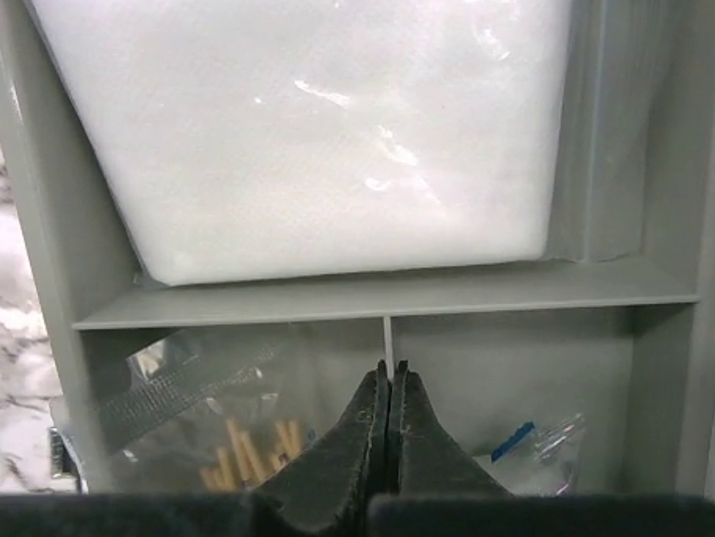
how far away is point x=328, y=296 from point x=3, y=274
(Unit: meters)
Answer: Close to 0.225 meters.
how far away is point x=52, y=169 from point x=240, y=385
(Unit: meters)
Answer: Close to 0.067 meters.
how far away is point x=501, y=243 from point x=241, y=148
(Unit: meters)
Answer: Close to 0.056 meters.
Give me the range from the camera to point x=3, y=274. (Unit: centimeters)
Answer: 30.0 centimeters, roughly.
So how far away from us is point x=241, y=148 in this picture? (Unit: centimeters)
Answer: 12.5 centimeters, roughly.
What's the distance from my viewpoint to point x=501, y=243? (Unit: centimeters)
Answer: Looks like 13.0 centimeters.
